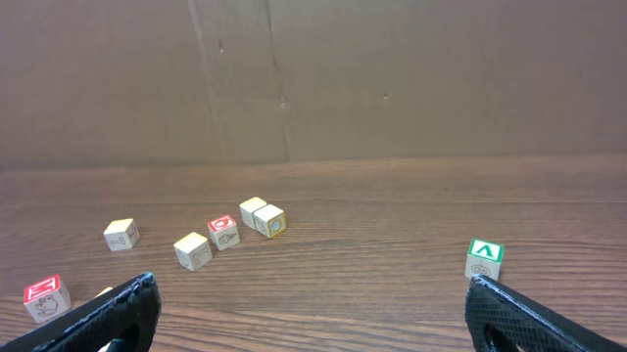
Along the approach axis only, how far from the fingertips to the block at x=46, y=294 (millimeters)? 173
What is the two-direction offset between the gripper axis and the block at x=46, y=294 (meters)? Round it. left by 0.28 and down by 0.18
